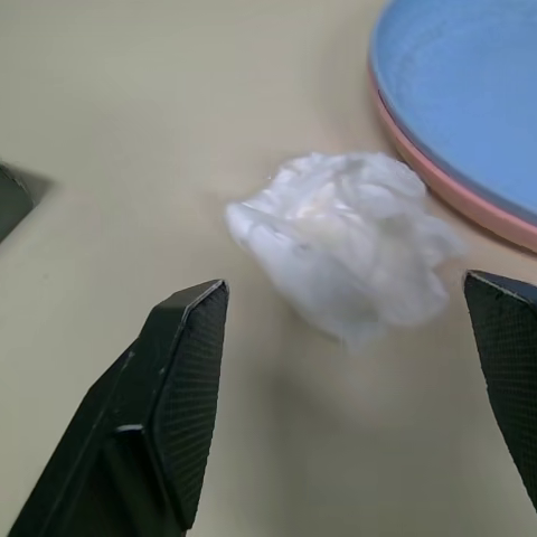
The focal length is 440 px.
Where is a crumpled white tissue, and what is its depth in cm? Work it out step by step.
Position in the image: (340, 241)
Edges: (283, 295), (425, 191)
Apparent span = √((425 - 283)² + (295 - 191)²) = 176 px
Real span ≈ 6.3 cm
Depth = focal length · real span / apparent span = 440 · 6.3 / 176 = 15.8 cm
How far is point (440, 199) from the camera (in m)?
0.177
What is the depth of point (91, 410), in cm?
6.0
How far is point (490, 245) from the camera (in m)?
0.164
